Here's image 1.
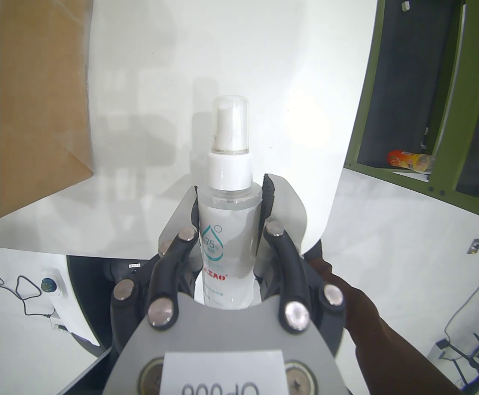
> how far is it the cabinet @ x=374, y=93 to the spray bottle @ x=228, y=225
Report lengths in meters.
approx 0.804 meters
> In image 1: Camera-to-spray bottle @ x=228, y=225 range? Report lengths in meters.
0.101 meters.
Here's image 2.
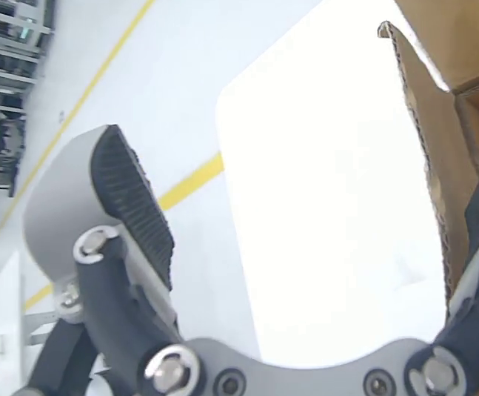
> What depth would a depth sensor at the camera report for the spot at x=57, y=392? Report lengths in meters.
Depth: 0.080 meters.
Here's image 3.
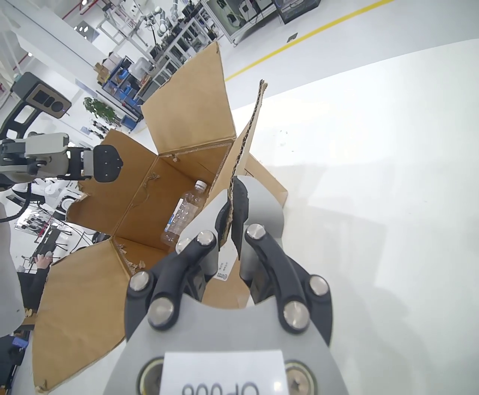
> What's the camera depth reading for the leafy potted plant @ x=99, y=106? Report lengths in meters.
5.063 meters from the camera.
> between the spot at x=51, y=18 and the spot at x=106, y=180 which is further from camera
Probably the spot at x=51, y=18.
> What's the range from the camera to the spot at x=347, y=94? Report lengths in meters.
Roughly 0.345 meters from the viewpoint.
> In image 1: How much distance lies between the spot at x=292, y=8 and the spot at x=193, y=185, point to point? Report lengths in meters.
0.154 meters or so.
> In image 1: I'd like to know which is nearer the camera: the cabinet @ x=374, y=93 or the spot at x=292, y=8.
The spot at x=292, y=8 is closer.
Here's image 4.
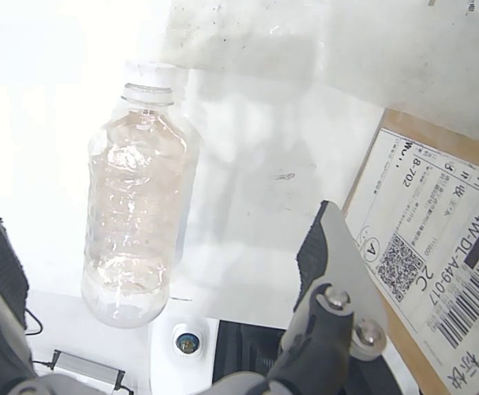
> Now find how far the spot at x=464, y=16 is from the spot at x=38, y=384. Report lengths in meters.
About 0.238 meters.
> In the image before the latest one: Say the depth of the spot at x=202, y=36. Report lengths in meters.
Somewhere near 4.234 meters.
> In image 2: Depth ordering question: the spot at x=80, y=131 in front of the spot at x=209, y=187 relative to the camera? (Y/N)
N
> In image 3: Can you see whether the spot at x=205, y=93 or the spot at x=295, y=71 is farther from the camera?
That's the spot at x=295, y=71.
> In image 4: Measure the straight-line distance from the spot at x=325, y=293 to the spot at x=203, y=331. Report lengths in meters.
It comes to 0.639 meters.
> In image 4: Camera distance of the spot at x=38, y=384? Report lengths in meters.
Approximately 0.055 meters.
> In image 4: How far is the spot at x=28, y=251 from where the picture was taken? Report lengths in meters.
Around 0.259 meters.
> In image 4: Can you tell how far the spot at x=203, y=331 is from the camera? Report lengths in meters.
Looks like 0.674 meters.
